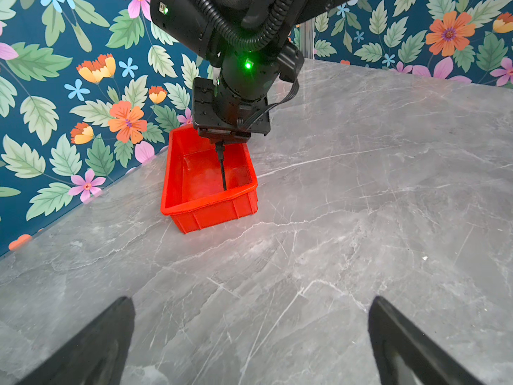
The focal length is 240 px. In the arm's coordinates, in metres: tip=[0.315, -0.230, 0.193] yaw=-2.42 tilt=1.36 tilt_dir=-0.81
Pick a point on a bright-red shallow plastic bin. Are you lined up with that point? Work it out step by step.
Bright-red shallow plastic bin: pixel (198, 205)
Where the gripper would land if it went straight down: below the picture
Offset right in the picture ≈ -0.098 m
Offset up in the picture ≈ 0.176 m
Picture right, in the arm's axes = (cos(yaw), sin(yaw)) = (cos(-2.42), sin(-2.42)) = (-0.751, -0.661)
Picture up, in the arm's axes = (-sin(yaw), cos(yaw)) = (0.661, -0.751)
Move = offset right × picture right + offset up × picture up = -0.098 × (-0.751, -0.661) + 0.176 × (0.661, -0.751) = (0.190, -0.067) m
New position = tip + move = (0.315, -0.230) + (0.190, -0.067) = (0.505, -0.297) m
Length of the move = √(0.190² + (-0.067)²) = 0.201 m
Lined up (within 0.02 m)? 0.201 ≥ 0.02, so no
